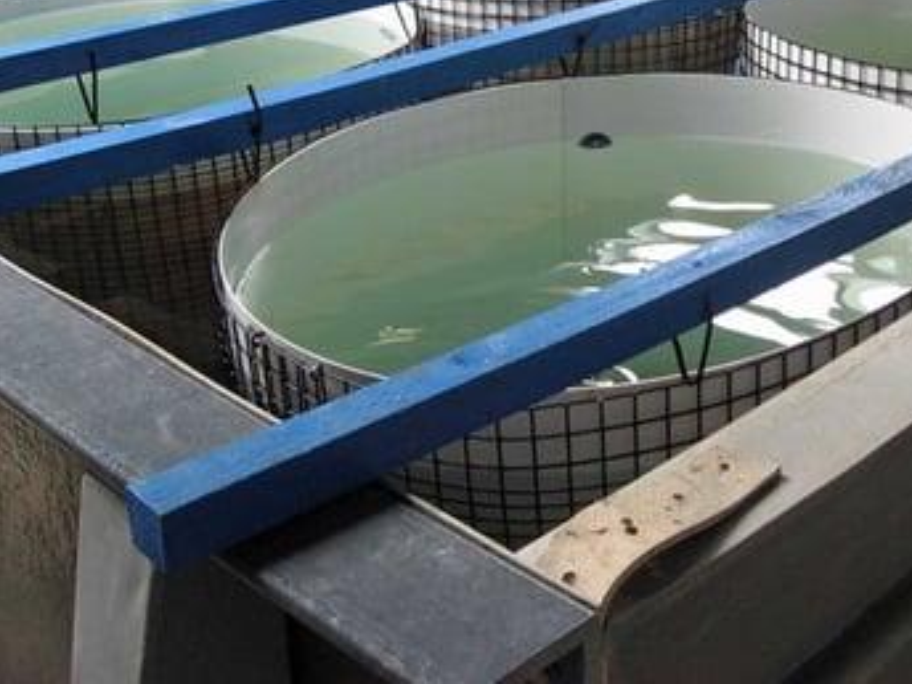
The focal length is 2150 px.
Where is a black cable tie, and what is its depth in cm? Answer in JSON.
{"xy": [703, 356], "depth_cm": 225.0}
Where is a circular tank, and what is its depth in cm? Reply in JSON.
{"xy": [558, 239], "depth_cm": 284.4}
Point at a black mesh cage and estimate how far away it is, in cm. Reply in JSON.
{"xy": [571, 422], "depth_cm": 221.8}
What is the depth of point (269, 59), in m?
3.467
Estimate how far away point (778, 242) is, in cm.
226.1
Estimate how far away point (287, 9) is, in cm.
299.0
